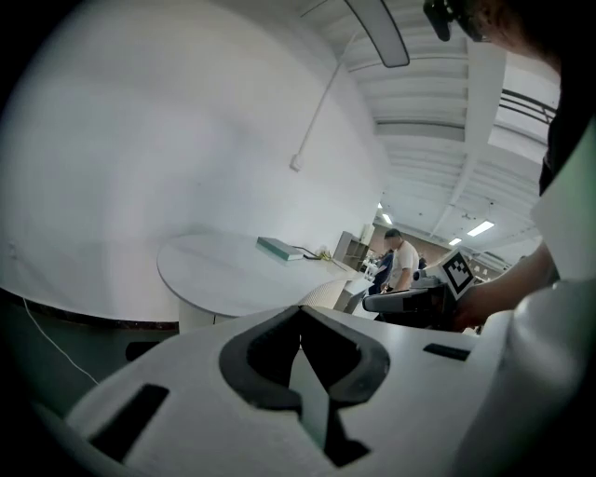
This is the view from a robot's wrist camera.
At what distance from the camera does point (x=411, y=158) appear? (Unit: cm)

~186.5 cm

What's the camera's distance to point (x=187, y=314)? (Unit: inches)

~13.7 in

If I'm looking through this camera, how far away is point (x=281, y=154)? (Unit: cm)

~82.6 cm

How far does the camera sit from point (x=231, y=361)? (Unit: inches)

~1.6 in

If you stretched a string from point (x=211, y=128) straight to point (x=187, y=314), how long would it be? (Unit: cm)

~80.4 cm

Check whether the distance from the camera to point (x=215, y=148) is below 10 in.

Nope

